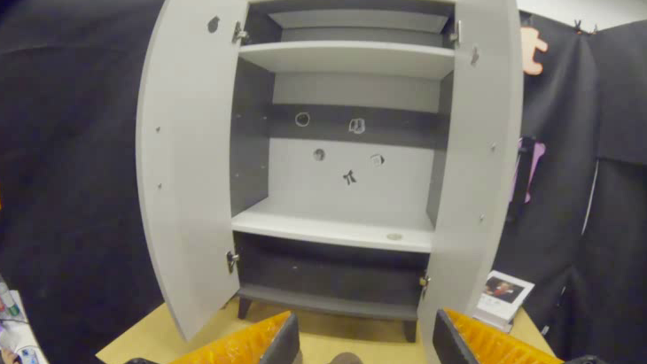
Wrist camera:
<question>How much greater is the camera distance to pixel (300, 329) than to pixel (451, 55)?</question>
<answer>I'd say 199 mm.</answer>
<question>Checking: how far is pixel (302, 120) from my camera right now?</question>
<answer>About 827 mm.</answer>
<question>From where this photo was taken, how far away is pixel (573, 119)?</question>
<answer>Close to 836 mm.</answer>
<question>How far from the camera would you say pixel (565, 348) is?</question>
<answer>Close to 720 mm.</answer>
<question>Is the gap between the camera and pixel (575, 146) smaller than 700 mm? Write 1 for yes and 0 for no.</question>
<answer>0</answer>
<question>Find the real distance, not the image one, between pixel (575, 146) and pixel (300, 329).</question>
<answer>Close to 1320 mm.</answer>
<question>How far into the scene is pixel (500, 200), counting from the camera?</question>
<answer>I'd say 264 mm.</answer>
